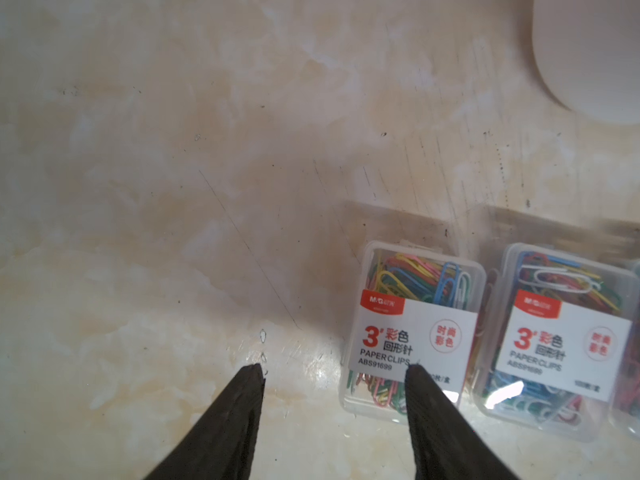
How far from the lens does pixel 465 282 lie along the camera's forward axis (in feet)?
0.356

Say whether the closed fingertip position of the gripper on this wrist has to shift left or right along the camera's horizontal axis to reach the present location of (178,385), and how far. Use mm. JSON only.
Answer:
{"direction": "left", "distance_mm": 77}

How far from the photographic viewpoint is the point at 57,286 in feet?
0.479

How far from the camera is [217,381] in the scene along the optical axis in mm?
143

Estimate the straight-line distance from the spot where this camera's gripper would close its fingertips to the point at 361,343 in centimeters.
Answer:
2.2

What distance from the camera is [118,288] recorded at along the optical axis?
0.470 feet

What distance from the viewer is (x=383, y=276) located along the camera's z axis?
112mm

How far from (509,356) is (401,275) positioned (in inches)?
2.02

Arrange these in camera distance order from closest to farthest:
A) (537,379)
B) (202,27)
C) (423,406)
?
(423,406)
(537,379)
(202,27)

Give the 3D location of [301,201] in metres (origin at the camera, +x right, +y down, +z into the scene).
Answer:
(-0.009, -0.018, 0.132)

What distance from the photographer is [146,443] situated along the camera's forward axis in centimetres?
14.9

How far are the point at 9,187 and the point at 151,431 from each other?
14.1 centimetres

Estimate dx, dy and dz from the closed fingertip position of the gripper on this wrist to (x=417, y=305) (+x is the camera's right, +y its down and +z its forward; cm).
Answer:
(3.7, -2.3, 1.1)

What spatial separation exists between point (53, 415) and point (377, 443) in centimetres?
17.4

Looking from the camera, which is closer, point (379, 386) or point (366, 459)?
point (379, 386)

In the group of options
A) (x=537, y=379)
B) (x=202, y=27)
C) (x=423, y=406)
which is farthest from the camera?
(x=202, y=27)

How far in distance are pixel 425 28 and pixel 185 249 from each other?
0.502 feet

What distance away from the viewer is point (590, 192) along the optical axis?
0.396 ft

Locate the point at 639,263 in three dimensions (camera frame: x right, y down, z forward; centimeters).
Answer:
(13.2, 0.9, 10.7)

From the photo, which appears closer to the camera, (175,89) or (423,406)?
(423,406)

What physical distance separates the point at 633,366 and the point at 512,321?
52mm

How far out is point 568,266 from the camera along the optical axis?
0.341 feet

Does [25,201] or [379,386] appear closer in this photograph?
[379,386]

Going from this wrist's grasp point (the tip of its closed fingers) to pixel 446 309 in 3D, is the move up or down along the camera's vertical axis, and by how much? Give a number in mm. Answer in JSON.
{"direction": "up", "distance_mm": 21}

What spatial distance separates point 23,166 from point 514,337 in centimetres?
24.4

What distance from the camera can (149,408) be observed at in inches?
5.80

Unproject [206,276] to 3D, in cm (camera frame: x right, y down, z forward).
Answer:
(-5.8, 1.7, 13.9)
